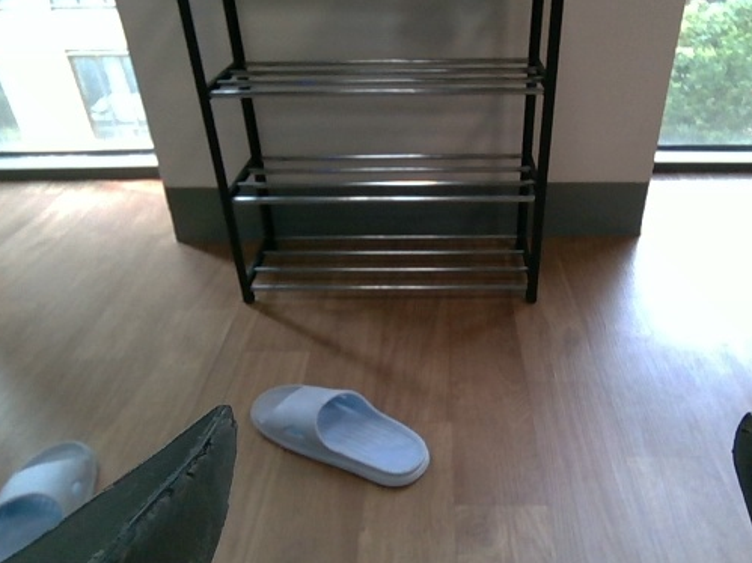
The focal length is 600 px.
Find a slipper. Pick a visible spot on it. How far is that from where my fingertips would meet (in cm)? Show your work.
Where the fingertips would meet: at (484, 428), depth ≈ 10.0 cm
Slipper: at (335, 428), depth ≈ 76.4 cm
Forward = object depth − fingertip depth = 76.4 − 10.0 = 66.4 cm
Right of the fingertips ≈ -13.8 cm
Down from the fingertips ≈ 14.9 cm
Straight-line distance = √(forward² + right² + down²) = √(66.4² + (-13.8)² + 14.9²) = 69.4 cm
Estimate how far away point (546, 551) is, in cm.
63.8
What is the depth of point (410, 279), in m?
1.108
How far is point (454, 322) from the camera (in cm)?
98.2
